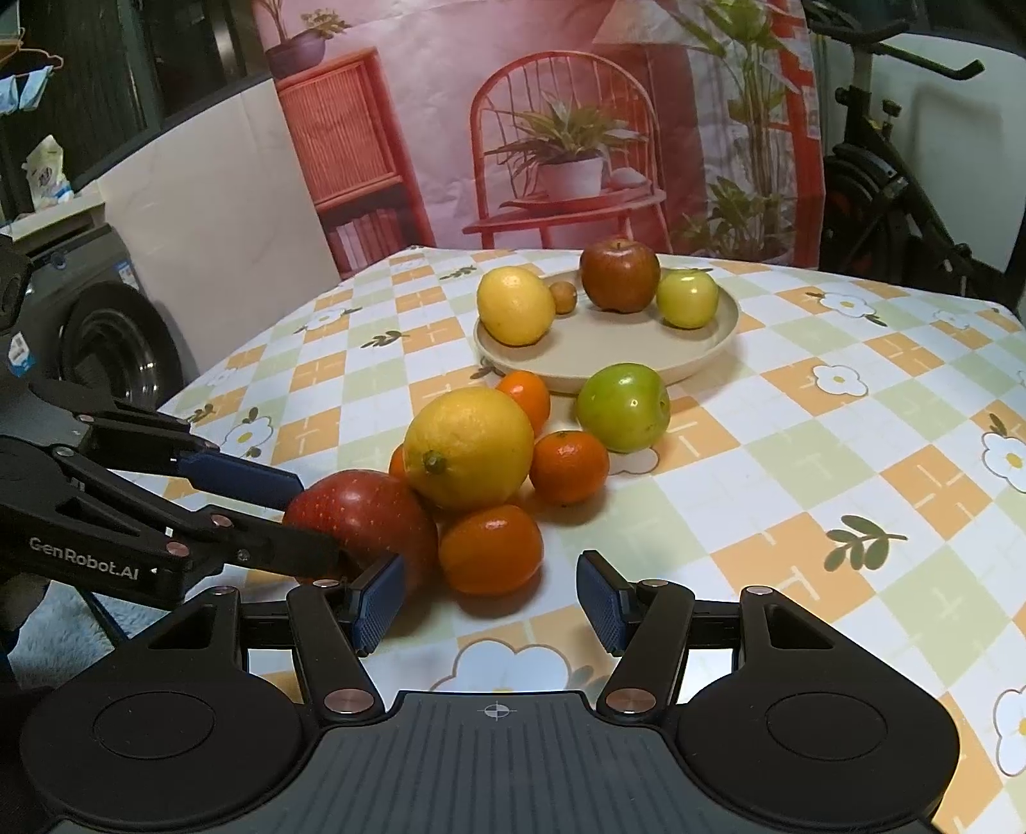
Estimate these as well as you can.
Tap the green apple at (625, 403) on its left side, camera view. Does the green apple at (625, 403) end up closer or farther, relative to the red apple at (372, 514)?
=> farther
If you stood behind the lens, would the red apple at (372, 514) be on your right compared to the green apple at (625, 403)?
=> no
